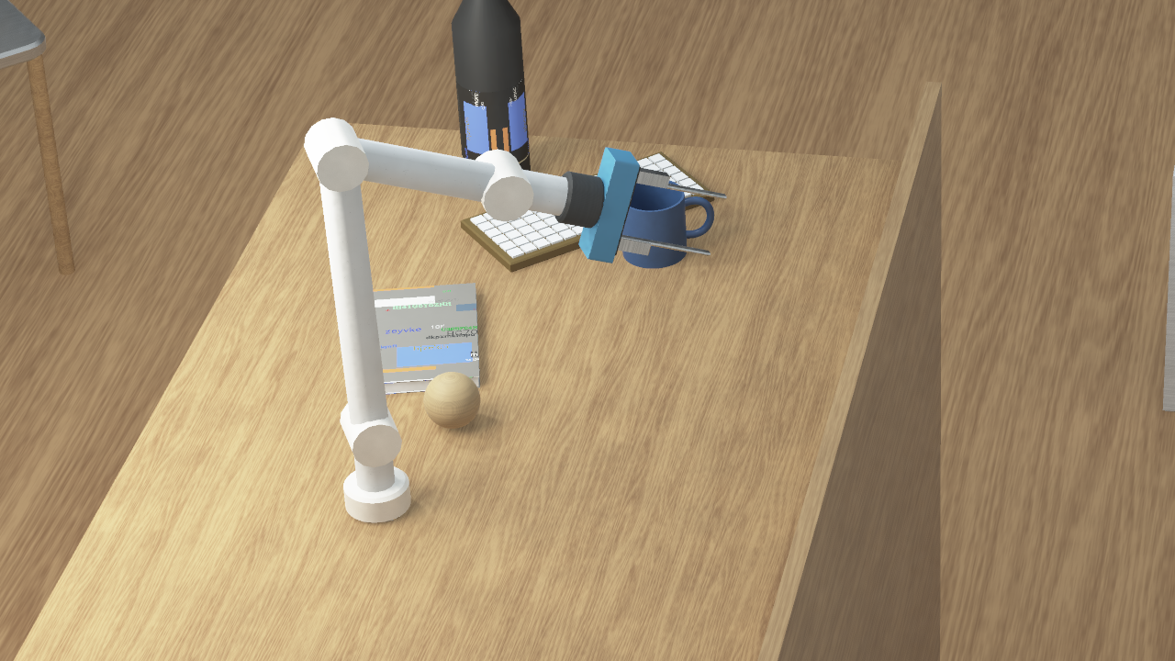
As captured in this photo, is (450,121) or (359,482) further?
(450,121)

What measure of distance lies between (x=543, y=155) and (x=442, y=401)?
2.142ft

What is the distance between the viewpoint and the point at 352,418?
4036 mm

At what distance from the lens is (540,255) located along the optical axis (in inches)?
178.48

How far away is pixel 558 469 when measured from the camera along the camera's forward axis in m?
4.16

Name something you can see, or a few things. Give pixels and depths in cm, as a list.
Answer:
- ball (452, 399): 419.9 cm
- book (427, 334): 438.4 cm

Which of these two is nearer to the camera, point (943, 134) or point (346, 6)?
point (943, 134)

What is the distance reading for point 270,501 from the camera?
162.90 inches

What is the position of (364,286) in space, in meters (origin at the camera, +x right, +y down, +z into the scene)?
(-0.243, -0.048, 3.938)

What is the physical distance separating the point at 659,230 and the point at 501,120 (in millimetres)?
282

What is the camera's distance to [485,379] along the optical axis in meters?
4.33

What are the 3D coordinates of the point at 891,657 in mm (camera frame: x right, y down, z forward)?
(388, 417, 4599)

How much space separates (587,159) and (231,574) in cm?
96.4

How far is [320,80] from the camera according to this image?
685.0 centimetres

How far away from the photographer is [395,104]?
6758 mm

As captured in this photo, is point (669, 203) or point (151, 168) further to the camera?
point (151, 168)

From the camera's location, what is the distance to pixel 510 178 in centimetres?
393.7

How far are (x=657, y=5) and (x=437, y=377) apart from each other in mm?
2910
